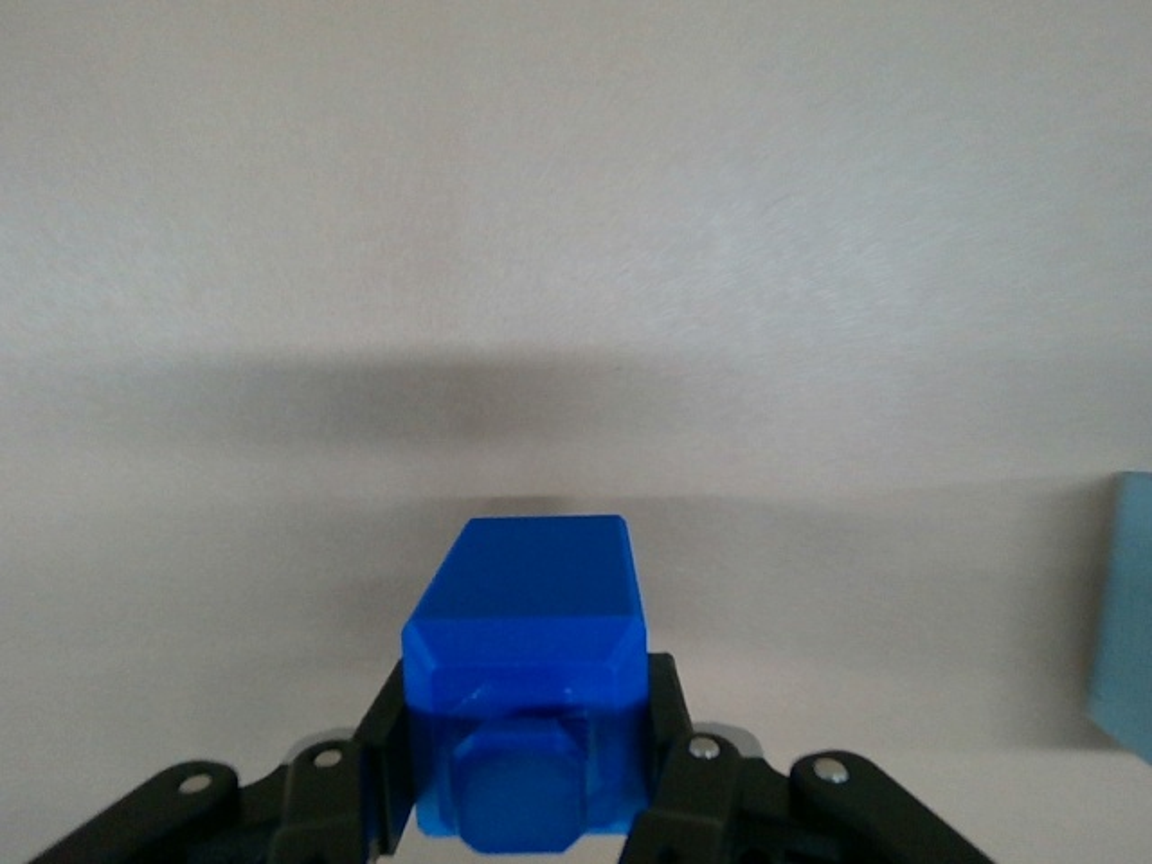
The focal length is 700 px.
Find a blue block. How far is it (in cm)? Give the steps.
Pixel: (526, 638)
Edge pixels: (405, 684), (647, 684)
Apparent size = 647 − 405 = 242 px
Physical size ≈ 4.5 cm
Distance = focal length × physical size ÷ apparent size = 700 × 4.5 ÷ 242 = 13.0 cm
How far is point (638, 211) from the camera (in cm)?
23.0
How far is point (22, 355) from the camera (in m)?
0.243
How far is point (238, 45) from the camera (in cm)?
22.5
